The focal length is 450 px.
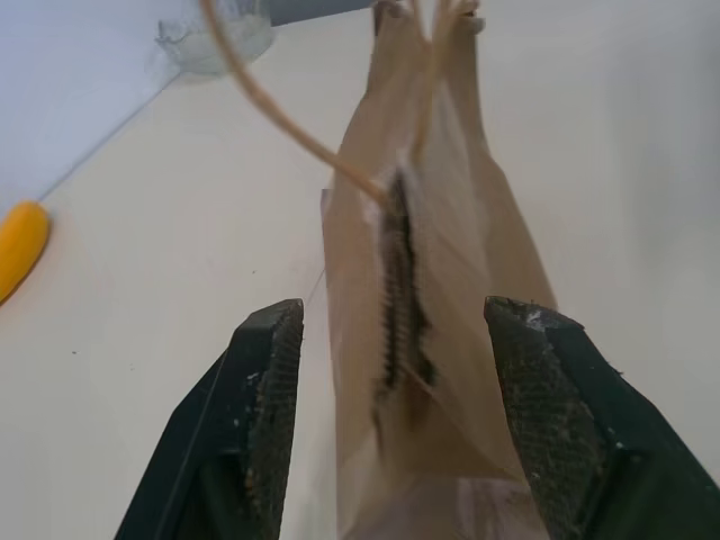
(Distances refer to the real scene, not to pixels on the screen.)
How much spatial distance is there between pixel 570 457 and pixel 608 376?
0.044 ft

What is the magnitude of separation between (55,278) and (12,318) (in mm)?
45

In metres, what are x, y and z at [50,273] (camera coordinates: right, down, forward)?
(-0.277, 0.000, 0.392)

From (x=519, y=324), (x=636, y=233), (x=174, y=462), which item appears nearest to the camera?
(x=174, y=462)

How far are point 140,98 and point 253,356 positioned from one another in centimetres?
65.2

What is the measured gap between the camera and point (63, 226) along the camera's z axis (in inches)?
17.53

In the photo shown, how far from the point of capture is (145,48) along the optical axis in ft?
1.949

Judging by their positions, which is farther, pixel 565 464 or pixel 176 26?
pixel 176 26

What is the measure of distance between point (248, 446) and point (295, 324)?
3.4 cm

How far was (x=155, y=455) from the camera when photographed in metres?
0.062

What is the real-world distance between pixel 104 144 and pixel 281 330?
604 mm

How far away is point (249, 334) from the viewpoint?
0.078 meters

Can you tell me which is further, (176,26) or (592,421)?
(176,26)

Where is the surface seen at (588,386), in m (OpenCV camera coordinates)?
(0.034, 0.017, 0.065)

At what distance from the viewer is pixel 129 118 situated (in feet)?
1.949

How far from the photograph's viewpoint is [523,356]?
81 millimetres

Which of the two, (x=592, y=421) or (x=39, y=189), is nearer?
(x=592, y=421)

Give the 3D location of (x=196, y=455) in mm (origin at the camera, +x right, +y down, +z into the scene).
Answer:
(-22, 25, 60)

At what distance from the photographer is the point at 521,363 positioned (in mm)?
82

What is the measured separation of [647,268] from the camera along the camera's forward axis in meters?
0.215

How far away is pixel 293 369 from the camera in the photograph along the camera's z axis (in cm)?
8.8

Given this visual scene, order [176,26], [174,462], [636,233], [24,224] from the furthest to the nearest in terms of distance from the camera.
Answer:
[176,26], [24,224], [636,233], [174,462]
